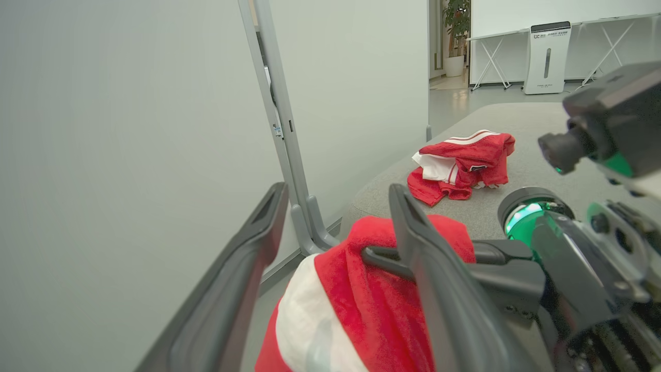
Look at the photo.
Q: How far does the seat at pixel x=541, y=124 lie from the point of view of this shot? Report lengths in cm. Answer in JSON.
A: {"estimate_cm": 70.9}
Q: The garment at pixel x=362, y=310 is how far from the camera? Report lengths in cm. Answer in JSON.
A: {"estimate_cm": 11.7}
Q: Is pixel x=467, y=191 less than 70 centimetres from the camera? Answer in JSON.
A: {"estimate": true}
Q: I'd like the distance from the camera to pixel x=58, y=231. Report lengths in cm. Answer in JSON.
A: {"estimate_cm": 40.0}
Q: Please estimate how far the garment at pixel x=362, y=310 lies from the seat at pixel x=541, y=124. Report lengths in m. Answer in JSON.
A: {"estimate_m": 0.861}
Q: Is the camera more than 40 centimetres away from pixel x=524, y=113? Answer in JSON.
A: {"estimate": true}
